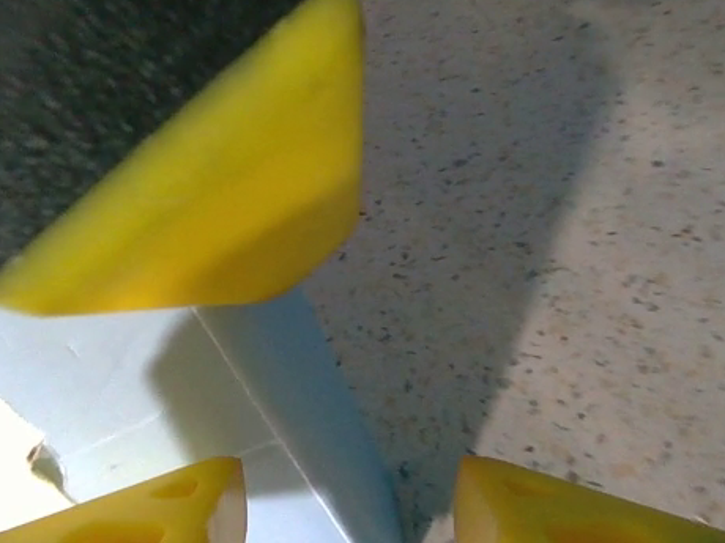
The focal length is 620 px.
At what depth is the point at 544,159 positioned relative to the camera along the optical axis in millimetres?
210

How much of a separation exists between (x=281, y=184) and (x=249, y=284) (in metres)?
0.015

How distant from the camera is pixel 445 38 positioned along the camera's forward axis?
0.265m

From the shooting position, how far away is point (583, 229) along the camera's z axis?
190mm

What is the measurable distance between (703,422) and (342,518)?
9.3 cm

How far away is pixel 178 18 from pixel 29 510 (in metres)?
0.182

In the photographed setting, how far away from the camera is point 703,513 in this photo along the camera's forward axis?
13.9cm

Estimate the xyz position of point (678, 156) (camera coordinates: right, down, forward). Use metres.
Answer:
(0.100, -0.036, 0.197)

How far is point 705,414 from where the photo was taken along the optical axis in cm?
15.1

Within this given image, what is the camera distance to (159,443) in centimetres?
8.5

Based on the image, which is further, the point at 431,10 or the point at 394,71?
the point at 431,10

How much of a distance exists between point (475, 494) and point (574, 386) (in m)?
0.092

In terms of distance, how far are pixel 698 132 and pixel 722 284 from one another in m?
0.059

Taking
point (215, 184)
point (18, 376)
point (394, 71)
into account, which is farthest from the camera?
point (394, 71)

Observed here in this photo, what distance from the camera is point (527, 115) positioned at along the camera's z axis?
0.738ft

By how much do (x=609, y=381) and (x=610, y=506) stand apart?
0.094 m

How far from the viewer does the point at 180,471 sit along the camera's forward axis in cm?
8.3

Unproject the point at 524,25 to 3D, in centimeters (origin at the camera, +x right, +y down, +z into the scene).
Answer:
(6.7, -10.2, 25.6)

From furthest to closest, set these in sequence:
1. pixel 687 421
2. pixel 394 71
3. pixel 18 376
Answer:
pixel 394 71
pixel 687 421
pixel 18 376

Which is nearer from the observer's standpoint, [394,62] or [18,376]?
[18,376]

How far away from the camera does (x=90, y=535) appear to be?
70mm

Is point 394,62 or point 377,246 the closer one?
point 377,246

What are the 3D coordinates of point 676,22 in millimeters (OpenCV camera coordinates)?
(119, -94, 234)
